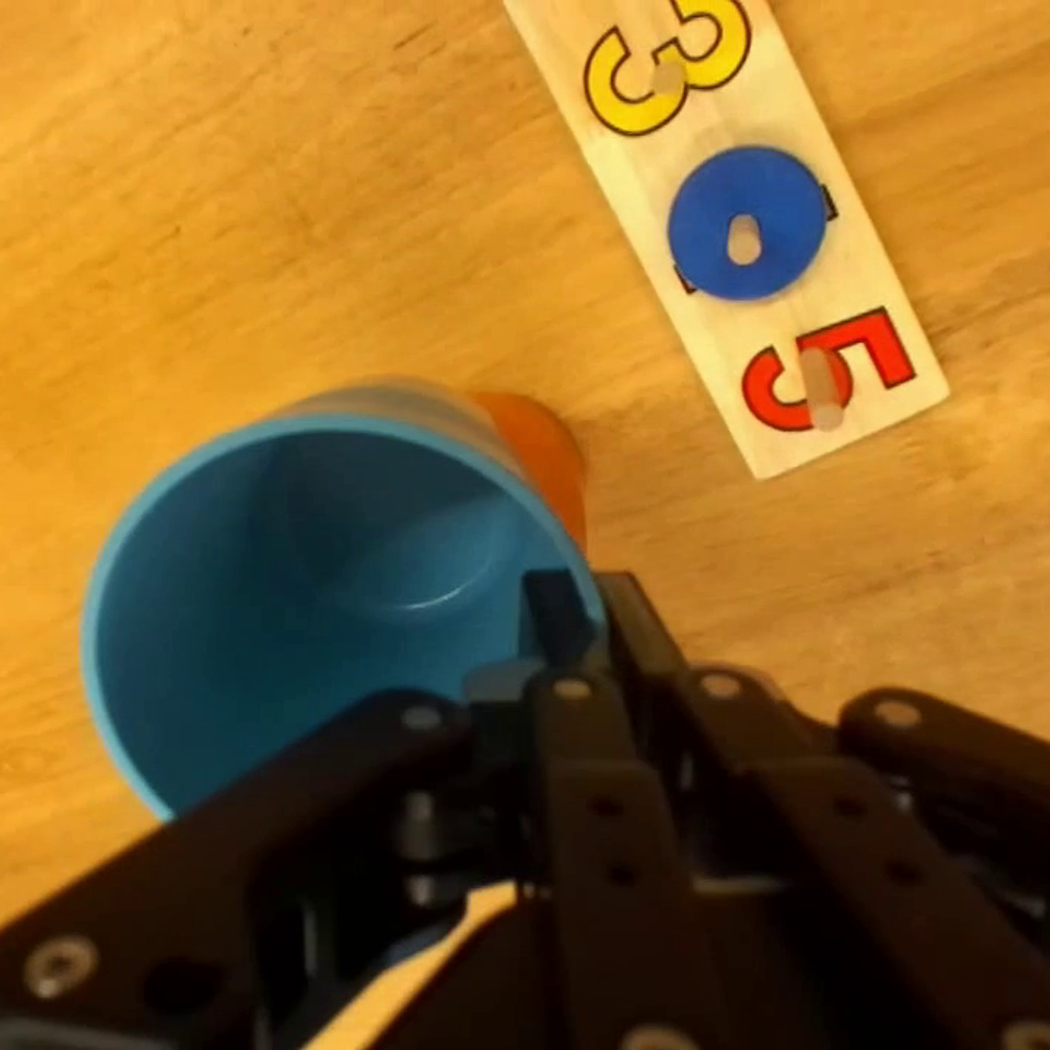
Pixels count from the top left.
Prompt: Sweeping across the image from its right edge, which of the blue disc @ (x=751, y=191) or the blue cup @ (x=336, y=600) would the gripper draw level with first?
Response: The blue disc.

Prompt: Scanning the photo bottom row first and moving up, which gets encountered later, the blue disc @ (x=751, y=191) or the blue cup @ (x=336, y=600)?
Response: The blue disc.

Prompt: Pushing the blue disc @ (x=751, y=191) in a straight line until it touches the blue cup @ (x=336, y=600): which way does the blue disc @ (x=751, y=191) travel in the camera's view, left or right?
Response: Left.

